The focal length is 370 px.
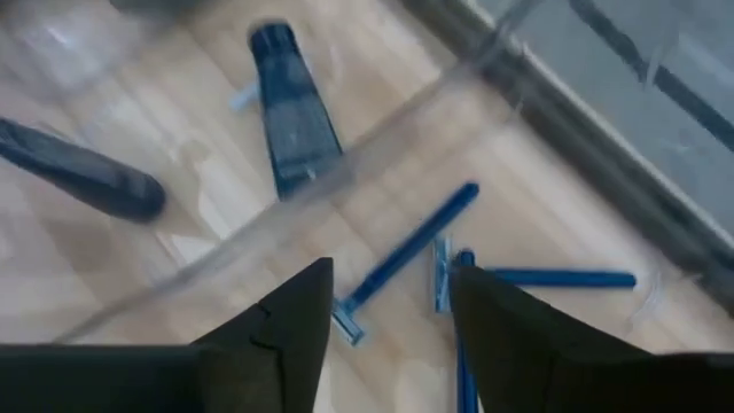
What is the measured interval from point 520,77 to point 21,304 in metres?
0.33

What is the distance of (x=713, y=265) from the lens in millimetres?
205

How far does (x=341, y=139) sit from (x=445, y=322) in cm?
12.8

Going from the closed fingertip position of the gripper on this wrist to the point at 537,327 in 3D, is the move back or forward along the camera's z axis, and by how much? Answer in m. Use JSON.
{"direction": "back", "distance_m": 0.044}

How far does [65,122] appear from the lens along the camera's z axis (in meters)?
0.24

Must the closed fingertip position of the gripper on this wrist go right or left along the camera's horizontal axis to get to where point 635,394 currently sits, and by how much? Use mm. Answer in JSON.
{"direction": "right", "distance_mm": 22}

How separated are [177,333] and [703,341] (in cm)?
30.1

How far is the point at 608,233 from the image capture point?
22.4 cm

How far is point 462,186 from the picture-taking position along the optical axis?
0.23 meters

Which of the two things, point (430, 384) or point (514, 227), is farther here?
point (514, 227)

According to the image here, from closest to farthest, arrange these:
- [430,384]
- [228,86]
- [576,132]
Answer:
[430,384] → [576,132] → [228,86]

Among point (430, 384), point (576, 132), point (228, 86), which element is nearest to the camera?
point (430, 384)

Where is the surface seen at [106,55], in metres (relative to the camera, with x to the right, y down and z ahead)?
(-0.177, -0.105, 0.252)

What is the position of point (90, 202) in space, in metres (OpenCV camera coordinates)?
(-0.129, -0.003, 0.174)

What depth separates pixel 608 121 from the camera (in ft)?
0.75

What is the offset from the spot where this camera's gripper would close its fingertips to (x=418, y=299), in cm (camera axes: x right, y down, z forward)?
(2.1, 3.4, 10.5)

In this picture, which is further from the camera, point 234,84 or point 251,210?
point 234,84

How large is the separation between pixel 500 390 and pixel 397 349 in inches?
5.45

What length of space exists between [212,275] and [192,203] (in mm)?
47

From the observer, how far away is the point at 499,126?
24.1cm

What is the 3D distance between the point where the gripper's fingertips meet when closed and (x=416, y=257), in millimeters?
113

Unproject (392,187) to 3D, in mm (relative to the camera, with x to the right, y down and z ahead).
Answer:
(18, -13, 231)

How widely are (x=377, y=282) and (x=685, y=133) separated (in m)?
0.22

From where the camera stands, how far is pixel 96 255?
0.22 m

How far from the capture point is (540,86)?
22.9 cm

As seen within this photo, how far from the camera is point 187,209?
8.92 inches

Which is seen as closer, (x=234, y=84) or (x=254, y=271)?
(x=254, y=271)
